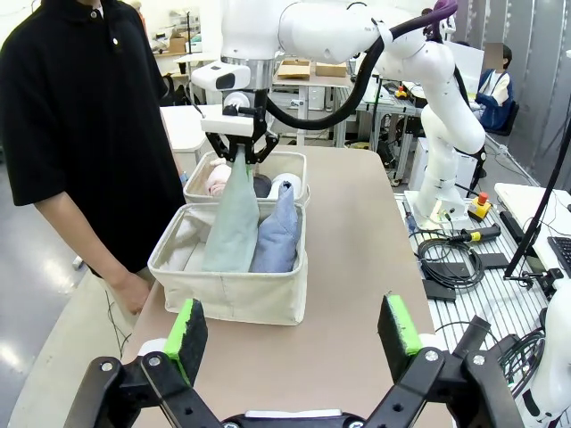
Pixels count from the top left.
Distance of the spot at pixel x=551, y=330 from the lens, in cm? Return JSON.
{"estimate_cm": 37.6}
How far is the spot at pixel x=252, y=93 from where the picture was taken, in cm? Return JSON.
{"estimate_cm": 46.3}
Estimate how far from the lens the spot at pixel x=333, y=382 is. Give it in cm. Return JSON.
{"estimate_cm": 49.7}
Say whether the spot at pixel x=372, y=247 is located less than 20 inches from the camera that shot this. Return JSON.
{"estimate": false}
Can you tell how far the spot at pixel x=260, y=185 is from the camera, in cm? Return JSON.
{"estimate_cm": 83.7}
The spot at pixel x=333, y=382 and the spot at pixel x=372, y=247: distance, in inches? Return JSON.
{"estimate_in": 14.5}
